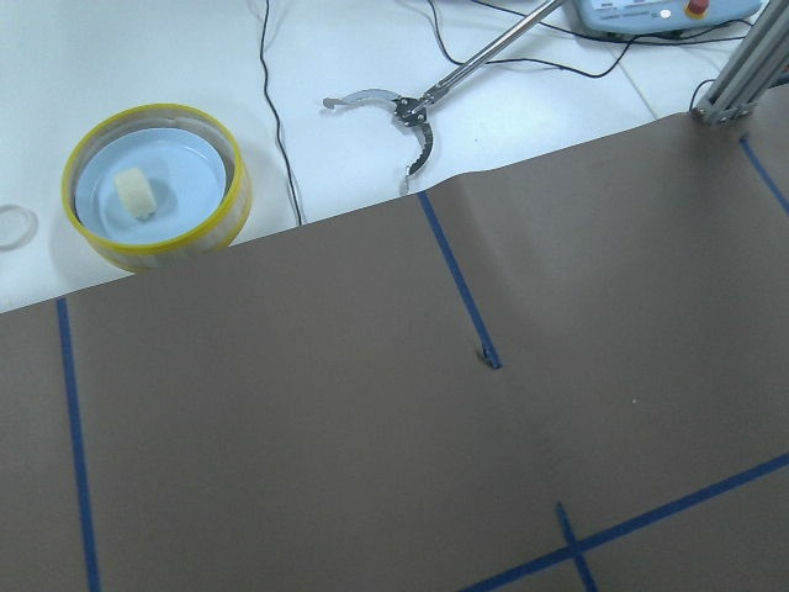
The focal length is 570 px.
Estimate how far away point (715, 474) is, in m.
0.524
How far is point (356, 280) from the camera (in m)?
0.586
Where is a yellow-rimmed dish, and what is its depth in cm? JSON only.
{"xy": [154, 185], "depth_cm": 62.5}
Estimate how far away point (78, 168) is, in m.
0.616
